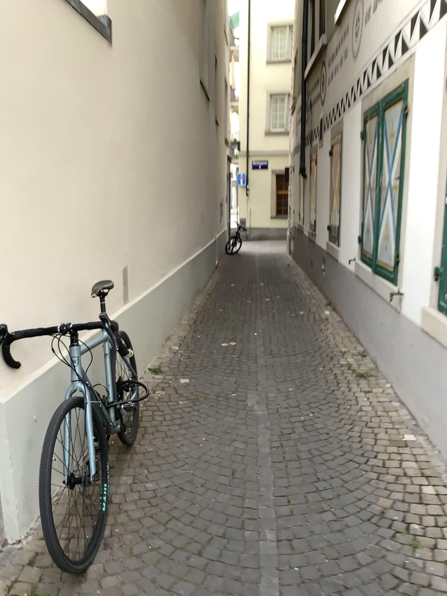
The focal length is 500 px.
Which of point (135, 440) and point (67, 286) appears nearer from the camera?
point (67, 286)

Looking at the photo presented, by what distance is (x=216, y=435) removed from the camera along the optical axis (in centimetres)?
325

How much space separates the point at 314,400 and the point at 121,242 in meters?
1.89

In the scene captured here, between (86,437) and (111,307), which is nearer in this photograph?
(86,437)

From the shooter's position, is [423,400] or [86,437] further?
[423,400]

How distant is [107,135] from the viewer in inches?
132

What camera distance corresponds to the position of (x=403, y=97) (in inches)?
147

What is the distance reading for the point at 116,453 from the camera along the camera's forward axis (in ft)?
9.53

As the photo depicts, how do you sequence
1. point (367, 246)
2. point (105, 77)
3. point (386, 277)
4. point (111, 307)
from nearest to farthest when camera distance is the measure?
1. point (105, 77)
2. point (111, 307)
3. point (386, 277)
4. point (367, 246)

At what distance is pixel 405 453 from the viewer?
9.61ft

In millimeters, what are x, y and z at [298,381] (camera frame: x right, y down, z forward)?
(624, 726, 4211)

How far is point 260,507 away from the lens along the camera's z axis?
8.14 ft

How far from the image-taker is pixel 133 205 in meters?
3.98

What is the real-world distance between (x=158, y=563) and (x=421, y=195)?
271cm

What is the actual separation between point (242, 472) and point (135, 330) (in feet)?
5.82

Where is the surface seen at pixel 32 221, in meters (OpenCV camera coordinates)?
(-0.89, -0.35, 2.31)

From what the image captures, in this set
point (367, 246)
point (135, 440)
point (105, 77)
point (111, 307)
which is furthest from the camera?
point (367, 246)

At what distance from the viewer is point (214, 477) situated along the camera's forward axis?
2.74 meters

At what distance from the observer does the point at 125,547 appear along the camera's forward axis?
84.8 inches

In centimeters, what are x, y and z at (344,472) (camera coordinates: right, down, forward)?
(67, 98, 277)

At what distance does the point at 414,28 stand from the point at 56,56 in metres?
2.38

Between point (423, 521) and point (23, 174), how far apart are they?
243 centimetres

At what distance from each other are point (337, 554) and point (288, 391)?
1917 mm
